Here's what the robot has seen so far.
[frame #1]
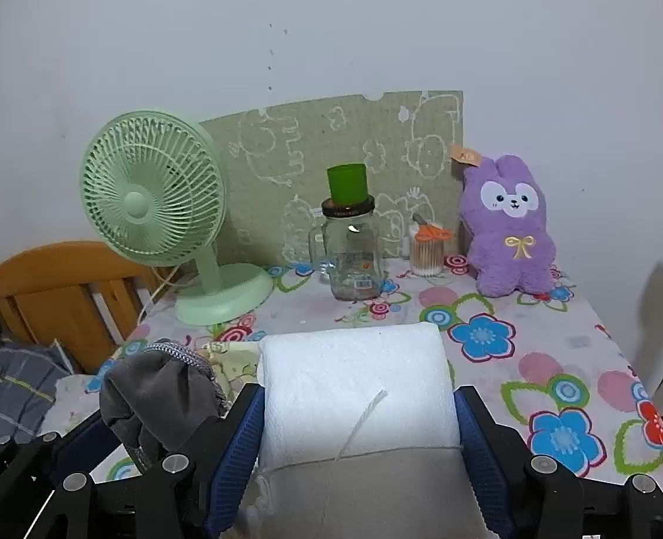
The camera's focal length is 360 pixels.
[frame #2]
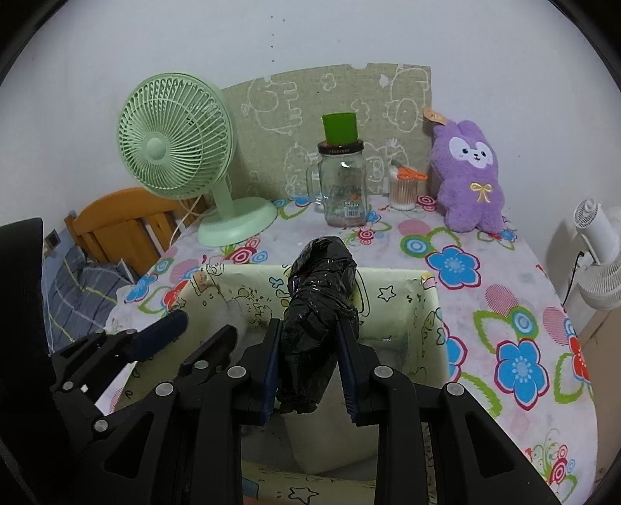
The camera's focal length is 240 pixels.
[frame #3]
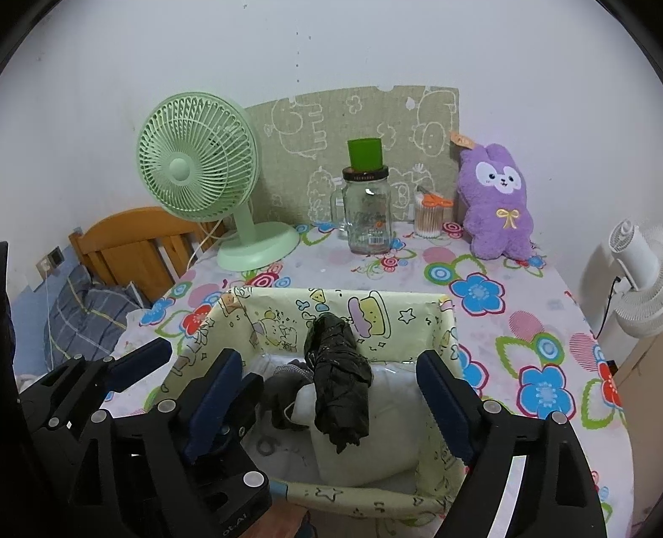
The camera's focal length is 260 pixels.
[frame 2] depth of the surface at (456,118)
Close to 34 centimeters.
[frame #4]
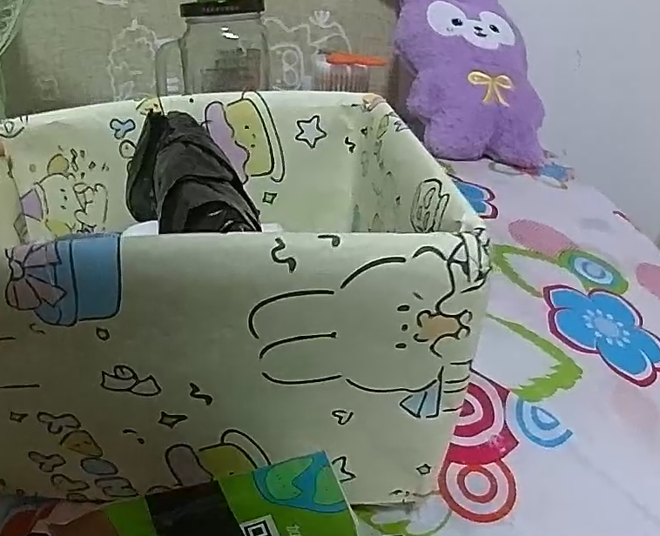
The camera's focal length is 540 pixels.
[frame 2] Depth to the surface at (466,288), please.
The camera is 25 centimeters from the surface at (466,288).
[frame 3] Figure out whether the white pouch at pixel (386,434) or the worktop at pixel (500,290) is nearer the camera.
The white pouch sits closer.
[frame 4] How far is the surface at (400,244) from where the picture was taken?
It's 11 centimeters away.
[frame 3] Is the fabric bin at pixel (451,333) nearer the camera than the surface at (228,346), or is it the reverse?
The fabric bin at pixel (451,333) is nearer.
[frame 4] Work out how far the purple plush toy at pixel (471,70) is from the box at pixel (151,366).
I get 44 centimeters.
